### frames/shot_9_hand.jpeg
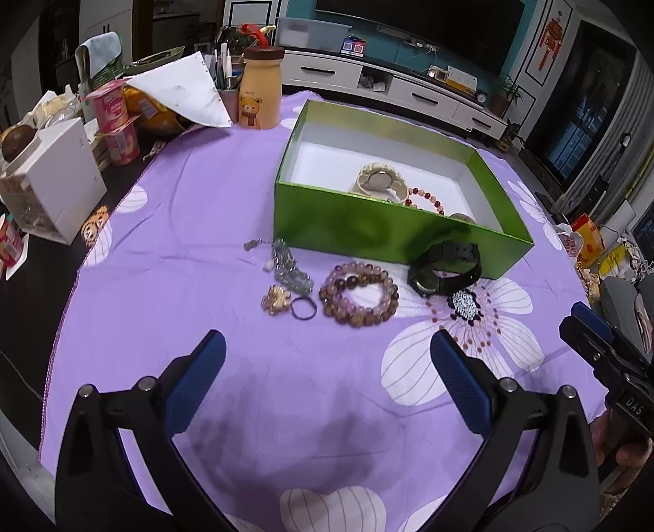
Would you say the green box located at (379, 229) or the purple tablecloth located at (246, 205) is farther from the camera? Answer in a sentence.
In terms of distance to the camera, between the green box located at (379, 229) and the purple tablecloth located at (246, 205) the larger belongs to the purple tablecloth.

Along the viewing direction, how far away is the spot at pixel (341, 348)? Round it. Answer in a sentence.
The spot at pixel (341, 348) sits 7 inches from the camera.

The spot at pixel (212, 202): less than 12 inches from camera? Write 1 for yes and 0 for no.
1

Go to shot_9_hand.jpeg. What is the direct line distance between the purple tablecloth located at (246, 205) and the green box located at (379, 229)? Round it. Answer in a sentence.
Going straight from the purple tablecloth located at (246, 205) to the green box located at (379, 229) covers 6 inches.

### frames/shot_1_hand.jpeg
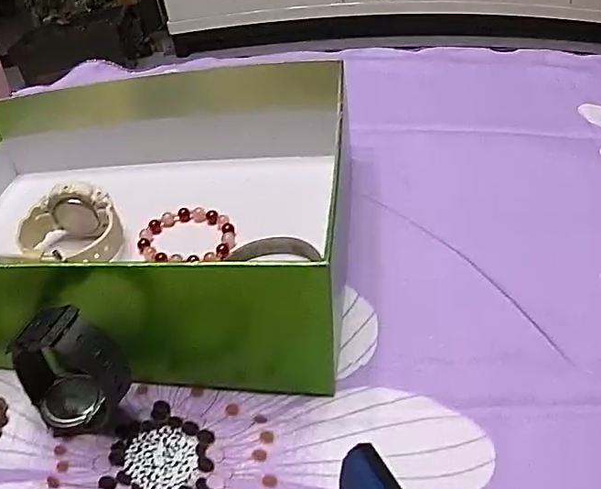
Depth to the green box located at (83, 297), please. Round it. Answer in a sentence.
The green box located at (83, 297) has a depth from the camera of 9 inches.

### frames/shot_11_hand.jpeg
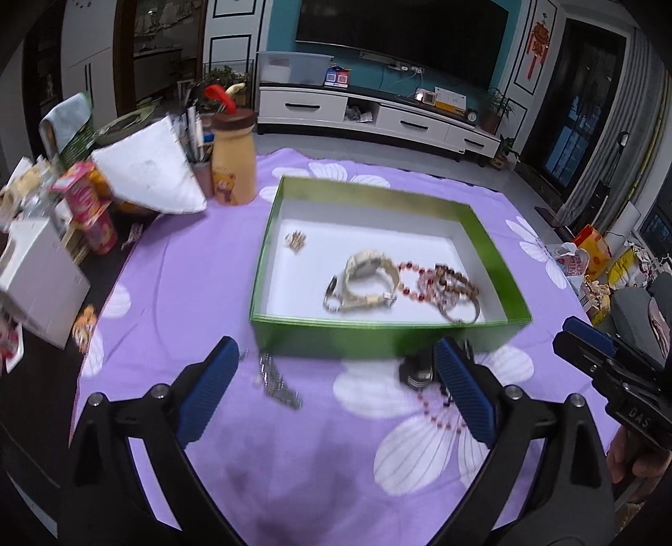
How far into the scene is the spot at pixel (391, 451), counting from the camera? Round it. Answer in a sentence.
The spot at pixel (391, 451) sits 7 inches from the camera.

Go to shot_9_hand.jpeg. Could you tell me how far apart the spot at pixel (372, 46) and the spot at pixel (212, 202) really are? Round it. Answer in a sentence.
In the real scene, the spot at pixel (372, 46) and the spot at pixel (212, 202) are separated by 82 inches, point to point.

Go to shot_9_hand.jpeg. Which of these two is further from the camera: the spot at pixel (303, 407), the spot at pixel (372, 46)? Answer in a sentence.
Out of the spot at pixel (303, 407) and the spot at pixel (372, 46), the one further from the camera is the spot at pixel (372, 46).

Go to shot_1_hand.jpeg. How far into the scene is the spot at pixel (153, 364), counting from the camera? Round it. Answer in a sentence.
The spot at pixel (153, 364) sits 9 inches from the camera.

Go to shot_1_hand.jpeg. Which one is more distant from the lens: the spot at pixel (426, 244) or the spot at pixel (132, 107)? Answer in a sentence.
Of the spot at pixel (426, 244) and the spot at pixel (132, 107), the one with the larger depth is the spot at pixel (132, 107).

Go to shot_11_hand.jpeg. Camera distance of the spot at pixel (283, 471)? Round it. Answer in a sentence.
In camera coordinates, the spot at pixel (283, 471) has a depth of 6 inches.

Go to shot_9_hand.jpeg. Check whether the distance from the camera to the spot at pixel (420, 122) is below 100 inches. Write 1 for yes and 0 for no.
1

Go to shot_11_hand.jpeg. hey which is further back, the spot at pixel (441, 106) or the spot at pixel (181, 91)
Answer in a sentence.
Between the spot at pixel (181, 91) and the spot at pixel (441, 106), the one that lies farther from the camera is the spot at pixel (181, 91).

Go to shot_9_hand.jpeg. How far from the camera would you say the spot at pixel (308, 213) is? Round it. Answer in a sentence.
The spot at pixel (308, 213) sits 8 inches from the camera.

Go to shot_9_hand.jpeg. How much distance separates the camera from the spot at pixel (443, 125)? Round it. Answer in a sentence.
Measured from the camera, the spot at pixel (443, 125) is 69 inches away.

